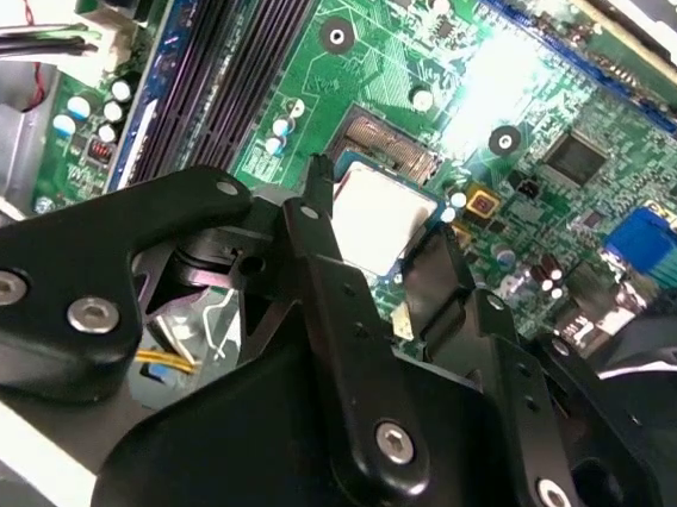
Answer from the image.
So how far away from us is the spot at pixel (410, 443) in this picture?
6.5 cm.
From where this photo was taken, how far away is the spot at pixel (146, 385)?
27.0 cm.
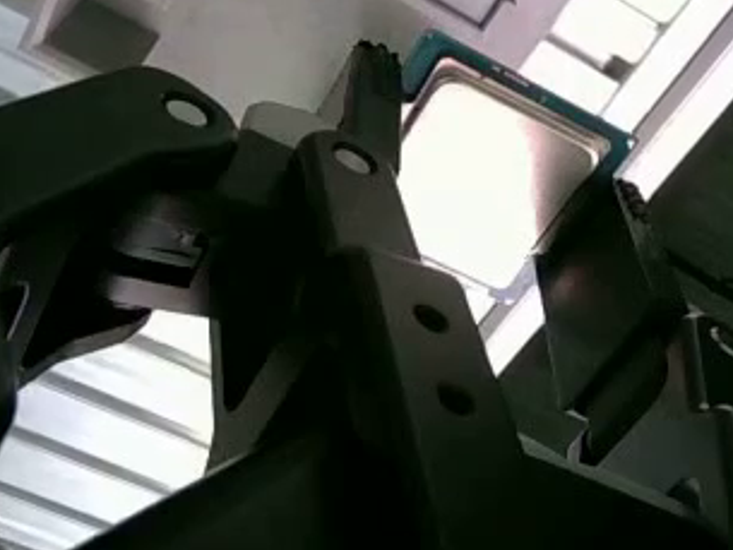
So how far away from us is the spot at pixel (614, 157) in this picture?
14.4 cm.
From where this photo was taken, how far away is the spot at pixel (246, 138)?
11.7 cm.
